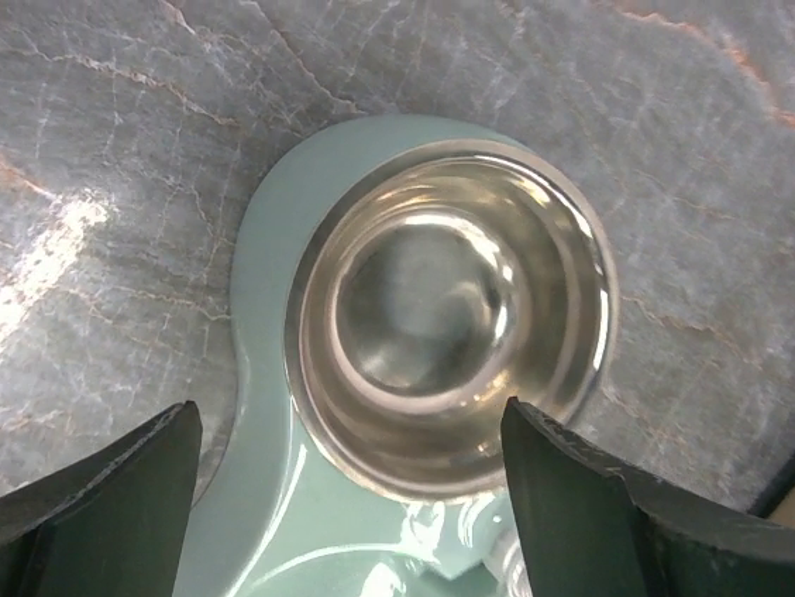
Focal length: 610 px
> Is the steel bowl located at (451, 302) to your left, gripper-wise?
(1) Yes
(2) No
(2)
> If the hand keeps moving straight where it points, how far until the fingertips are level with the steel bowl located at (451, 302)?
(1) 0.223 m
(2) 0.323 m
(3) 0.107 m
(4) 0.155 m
(3)
